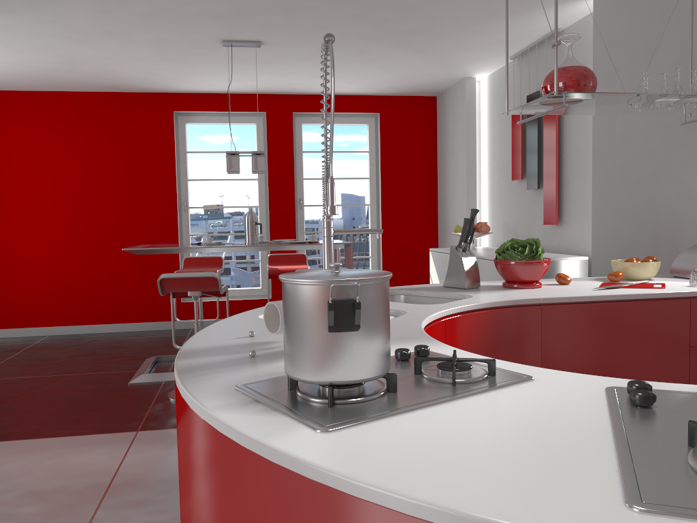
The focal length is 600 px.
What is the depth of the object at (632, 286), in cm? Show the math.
Edges: (599, 285), (666, 285)
True span ≈ 27.0 cm
Span in the image = 666 − 599 = 67 px
Depth = focal length × true span / span in the image = 600 × 27.0 / 67 = 241.8 cm
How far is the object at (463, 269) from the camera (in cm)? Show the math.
Edges: (453, 245), (453, 287)
True span ≈ 17.8 cm
Span in the image = 287 − 245 = 42 px
Depth = focal length × true span / span in the image = 600 × 17.8 / 42 = 254.3 cm
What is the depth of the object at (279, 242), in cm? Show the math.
Edges: (263, 242), (290, 241)
True span ≈ 21.9 cm
Span in the image = √((290 − 263)² + (242 − 241)²) = 27 px
Depth = focal length × true span / span in the image = 600 × 21.9 / 27 = 486.7 cm
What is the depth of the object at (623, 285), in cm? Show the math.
Edges: (599, 284), (652, 282)
True span ≈ 21.1 cm
Span in the image = √((652 − 599)² + (284 − 282)²) = 53 px
Depth = focal length × true span / span in the image = 600 × 21.1 / 53 = 238.9 cm
